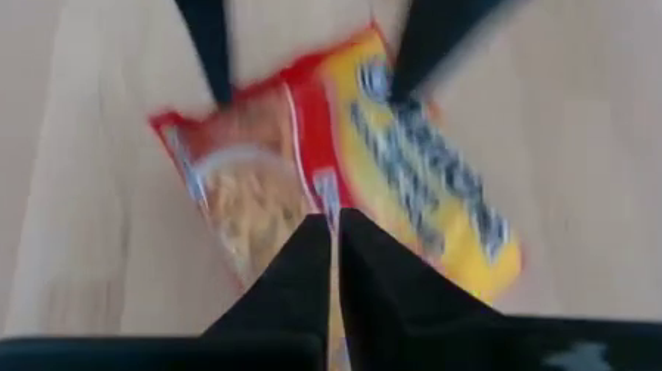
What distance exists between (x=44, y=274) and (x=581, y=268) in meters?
0.229

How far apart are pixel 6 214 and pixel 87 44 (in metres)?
0.087

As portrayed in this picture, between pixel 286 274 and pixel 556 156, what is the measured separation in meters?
0.202

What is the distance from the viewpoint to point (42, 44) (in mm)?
212

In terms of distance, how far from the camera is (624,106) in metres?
0.253

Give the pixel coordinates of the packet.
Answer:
(400, 170)

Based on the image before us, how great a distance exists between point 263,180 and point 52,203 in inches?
3.82

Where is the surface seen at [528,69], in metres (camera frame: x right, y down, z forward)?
(0.099, -0.059, 0.250)

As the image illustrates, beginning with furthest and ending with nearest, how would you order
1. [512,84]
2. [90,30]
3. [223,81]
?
[512,84] → [90,30] → [223,81]

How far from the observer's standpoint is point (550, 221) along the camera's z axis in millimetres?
229

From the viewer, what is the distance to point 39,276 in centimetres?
18.6

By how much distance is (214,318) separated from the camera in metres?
0.193

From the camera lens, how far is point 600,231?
9.11 inches

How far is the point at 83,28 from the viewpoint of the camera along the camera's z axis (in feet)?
0.714

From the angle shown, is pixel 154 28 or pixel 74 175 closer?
pixel 74 175

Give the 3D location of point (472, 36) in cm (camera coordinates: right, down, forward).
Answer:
(3.6, -3.9, 12.6)

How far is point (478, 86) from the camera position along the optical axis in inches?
9.57

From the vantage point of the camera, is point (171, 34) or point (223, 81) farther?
point (171, 34)
